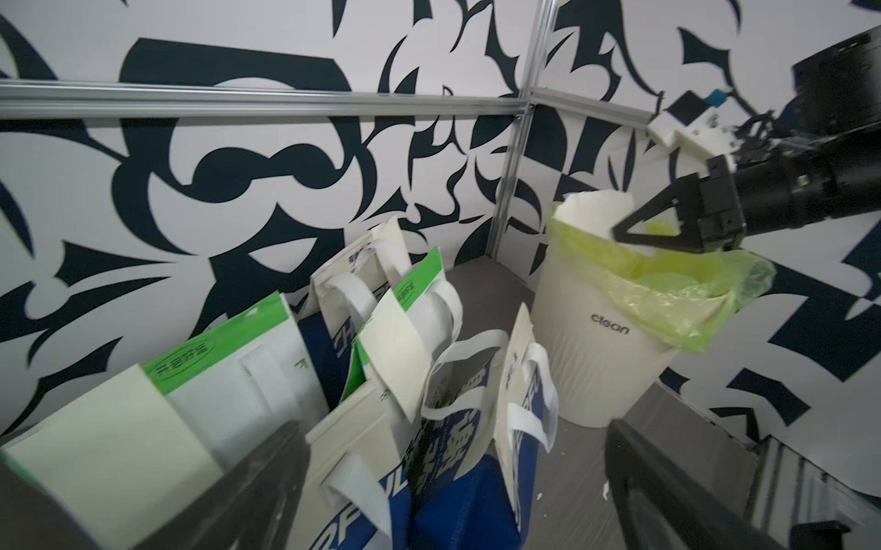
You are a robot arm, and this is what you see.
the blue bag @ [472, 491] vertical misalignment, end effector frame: down by 25.9 centimetres
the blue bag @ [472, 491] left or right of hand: right
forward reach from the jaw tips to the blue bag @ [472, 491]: 12.6 centimetres
